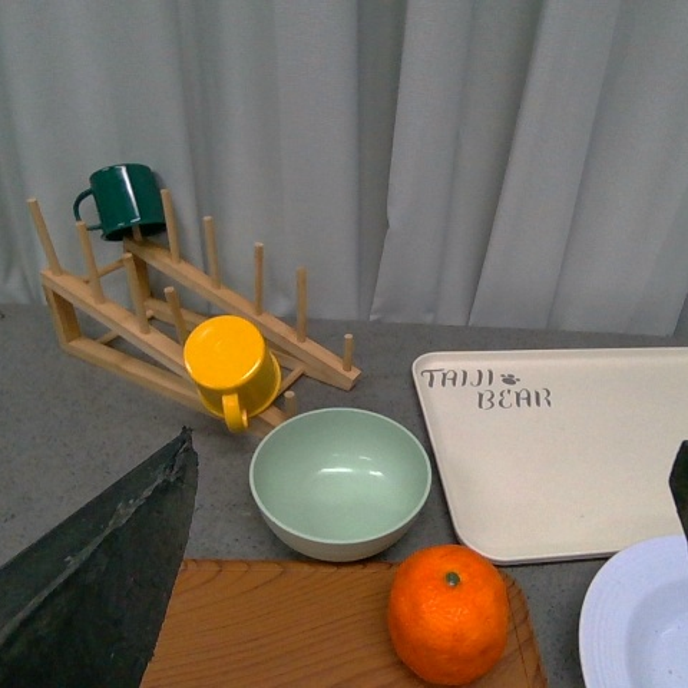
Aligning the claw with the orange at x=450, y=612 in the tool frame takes 1 in right and 8 in down.
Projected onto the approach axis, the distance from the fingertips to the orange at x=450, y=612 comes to 5 in.
